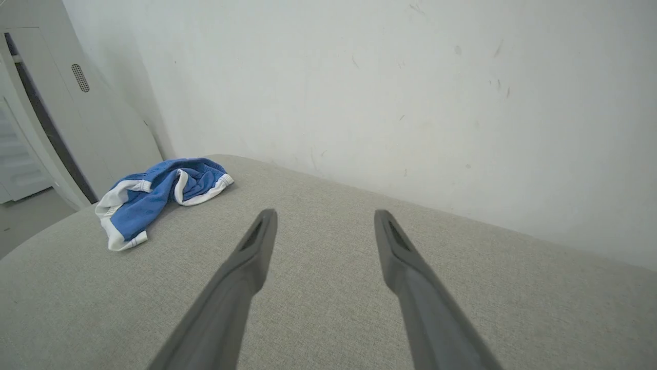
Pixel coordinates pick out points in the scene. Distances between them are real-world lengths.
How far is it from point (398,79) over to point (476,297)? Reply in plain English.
The distance of point (398,79) from point (476,297) is about 0.411 m.
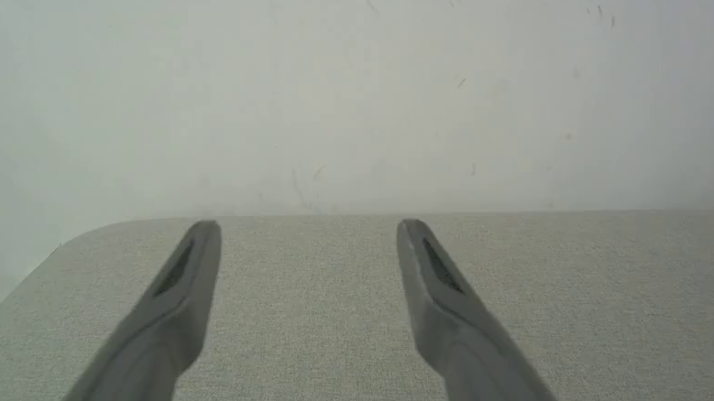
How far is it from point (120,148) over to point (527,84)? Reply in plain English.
The distance of point (120,148) from point (527,84) is about 0.599 m.
